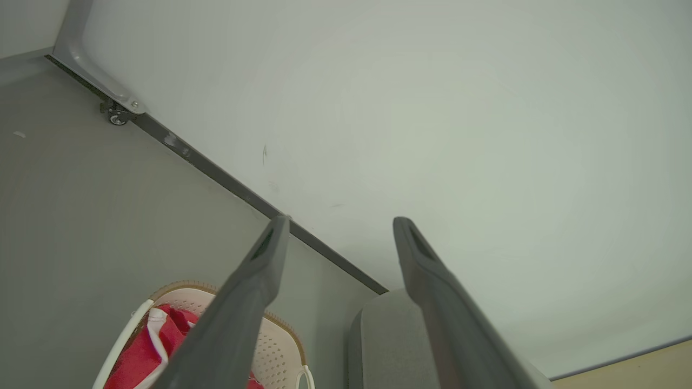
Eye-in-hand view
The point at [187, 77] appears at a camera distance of 61.3 cm.
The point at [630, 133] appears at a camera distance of 68.8 cm.
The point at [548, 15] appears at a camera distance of 54.3 cm.
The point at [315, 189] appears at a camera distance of 80.9 cm.
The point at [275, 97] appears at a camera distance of 65.0 cm.
